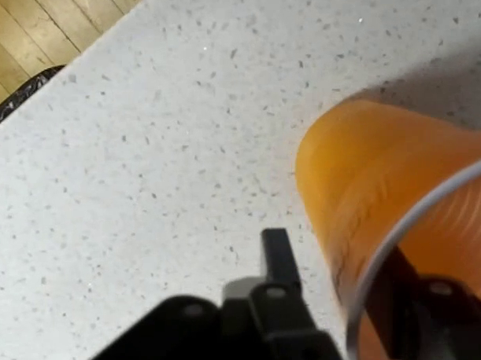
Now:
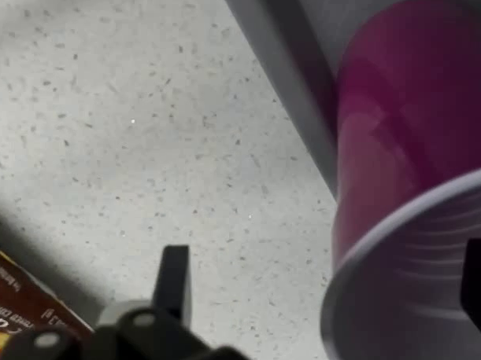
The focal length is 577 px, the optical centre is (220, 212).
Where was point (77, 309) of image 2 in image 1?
out of view
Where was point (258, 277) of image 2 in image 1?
out of view
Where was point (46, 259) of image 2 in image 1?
out of view
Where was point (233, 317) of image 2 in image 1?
out of view
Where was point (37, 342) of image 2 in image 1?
on the gripper
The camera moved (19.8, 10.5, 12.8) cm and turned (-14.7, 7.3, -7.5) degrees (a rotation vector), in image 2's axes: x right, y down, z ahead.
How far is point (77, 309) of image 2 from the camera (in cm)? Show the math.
Match in image 1: out of view, so can't triangulate
Estimated depth ~ 32.8 cm
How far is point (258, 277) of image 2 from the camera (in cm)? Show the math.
Match in image 1: out of view, so can't triangulate
Estimated depth ~ 30.7 cm
